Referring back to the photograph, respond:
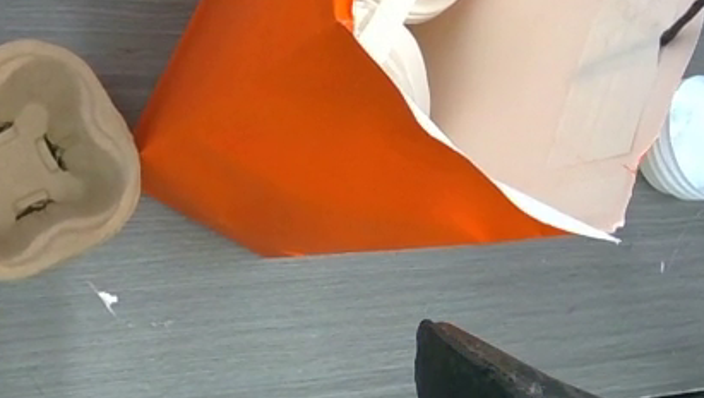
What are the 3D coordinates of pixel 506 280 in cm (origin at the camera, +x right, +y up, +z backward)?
(10.4, -5.8, -54.4)

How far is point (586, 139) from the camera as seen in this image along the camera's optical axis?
0.862 feet

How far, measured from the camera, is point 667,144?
0.586 metres

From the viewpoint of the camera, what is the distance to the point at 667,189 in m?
0.605

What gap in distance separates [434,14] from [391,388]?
238 mm

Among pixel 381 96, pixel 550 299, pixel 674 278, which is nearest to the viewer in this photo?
pixel 381 96

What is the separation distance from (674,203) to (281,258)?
1.090 ft

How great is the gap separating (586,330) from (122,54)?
1.253ft

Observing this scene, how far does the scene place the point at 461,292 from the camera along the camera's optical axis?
0.526 metres

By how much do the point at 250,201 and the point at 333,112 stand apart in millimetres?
122

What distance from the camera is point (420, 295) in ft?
1.674

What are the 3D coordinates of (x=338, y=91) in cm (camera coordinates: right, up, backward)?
(-0.5, 3.1, -21.8)

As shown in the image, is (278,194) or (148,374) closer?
(278,194)

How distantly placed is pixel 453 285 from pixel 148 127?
0.254 meters

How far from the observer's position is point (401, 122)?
0.691 ft

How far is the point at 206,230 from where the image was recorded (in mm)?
444

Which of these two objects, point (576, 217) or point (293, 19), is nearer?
point (293, 19)

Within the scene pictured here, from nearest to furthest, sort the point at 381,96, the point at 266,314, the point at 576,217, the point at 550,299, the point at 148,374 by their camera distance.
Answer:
the point at 381,96
the point at 576,217
the point at 148,374
the point at 266,314
the point at 550,299

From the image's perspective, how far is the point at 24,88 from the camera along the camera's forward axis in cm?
34.9

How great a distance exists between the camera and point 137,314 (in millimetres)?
418

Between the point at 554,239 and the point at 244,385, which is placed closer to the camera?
the point at 244,385

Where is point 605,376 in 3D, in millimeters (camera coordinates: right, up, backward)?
(181, -130, -576)
